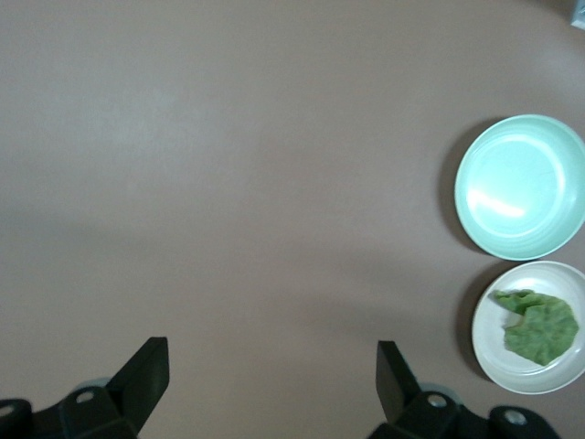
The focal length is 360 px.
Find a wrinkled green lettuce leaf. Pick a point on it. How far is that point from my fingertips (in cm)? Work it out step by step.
Where the fingertips would meet: at (273, 357), depth ≈ 16.4 cm
Wrinkled green lettuce leaf: at (545, 333), depth ≈ 51.3 cm
Ahead = object depth - fingertip depth = 51.3 - 16.4 = 34.9 cm
Right of the fingertips ≈ 37.6 cm
Down from the fingertips ≈ 9.8 cm
Distance = sqrt(ahead^2 + right^2 + down^2) = sqrt(34.9^2 + 37.6^2 + 9.8^2) = 52.2 cm
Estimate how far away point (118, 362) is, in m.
0.491
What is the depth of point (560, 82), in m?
0.497
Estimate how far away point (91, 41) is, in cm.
44.9
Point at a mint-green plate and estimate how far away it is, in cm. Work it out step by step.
Location: (521, 174)
Edges: (519, 115), (519, 260)
Apparent size = 260 - 115 = 145 px
True size ≈ 19.8 cm
Distance from the camera = focal length * true size / apparent size = 360 * 19.8 / 145 = 49.2 cm
